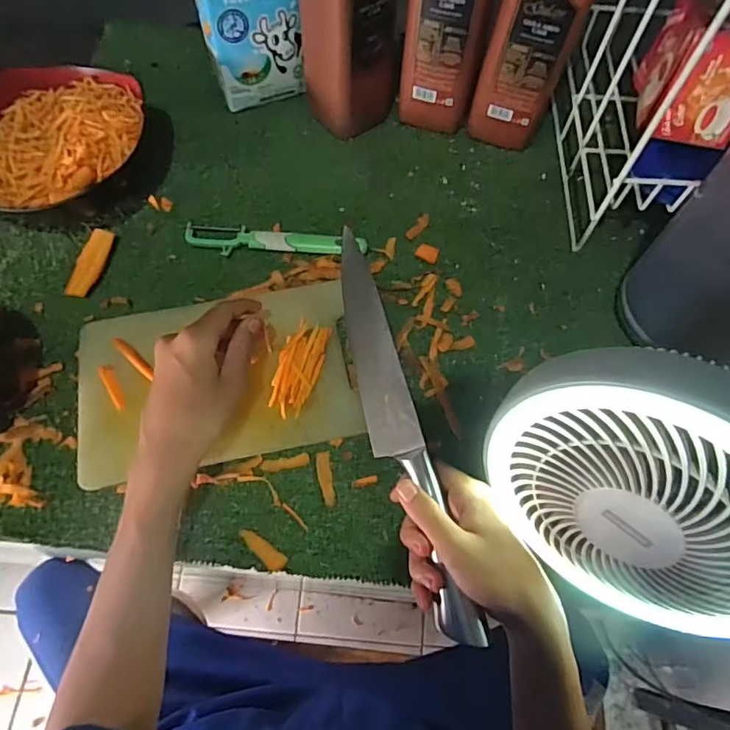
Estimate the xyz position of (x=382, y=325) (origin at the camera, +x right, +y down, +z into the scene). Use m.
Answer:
(0.014, -0.031, 0.412)

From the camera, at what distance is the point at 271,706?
54.4cm

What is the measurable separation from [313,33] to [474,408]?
385 mm

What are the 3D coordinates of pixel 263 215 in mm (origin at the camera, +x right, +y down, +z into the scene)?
(-101, -149, 527)

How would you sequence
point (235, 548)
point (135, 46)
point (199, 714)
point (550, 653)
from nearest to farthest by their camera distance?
point (550, 653) → point (235, 548) → point (199, 714) → point (135, 46)

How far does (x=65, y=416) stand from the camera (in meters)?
0.434

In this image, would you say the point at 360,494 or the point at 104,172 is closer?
the point at 360,494

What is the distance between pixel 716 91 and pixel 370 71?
0.306 meters

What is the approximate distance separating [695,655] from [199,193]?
1.186m

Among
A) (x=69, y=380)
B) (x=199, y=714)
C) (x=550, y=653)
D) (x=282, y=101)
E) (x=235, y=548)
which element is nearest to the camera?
(x=550, y=653)

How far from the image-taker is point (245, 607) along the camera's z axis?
4.286 ft

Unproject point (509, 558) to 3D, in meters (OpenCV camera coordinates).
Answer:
(0.093, 0.124, 0.339)

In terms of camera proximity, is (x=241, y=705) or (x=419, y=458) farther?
(x=241, y=705)

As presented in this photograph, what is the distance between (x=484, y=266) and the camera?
513 millimetres

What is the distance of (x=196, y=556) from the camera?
39.2 cm

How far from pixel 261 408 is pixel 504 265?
0.271 m

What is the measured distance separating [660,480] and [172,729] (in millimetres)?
501

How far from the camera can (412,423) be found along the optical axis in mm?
390

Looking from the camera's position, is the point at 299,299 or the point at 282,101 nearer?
the point at 299,299

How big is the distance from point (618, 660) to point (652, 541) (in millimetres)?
1196

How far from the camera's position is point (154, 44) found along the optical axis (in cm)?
66.1

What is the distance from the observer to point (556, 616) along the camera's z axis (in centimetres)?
33.8

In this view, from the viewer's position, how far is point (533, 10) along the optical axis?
0.450 m
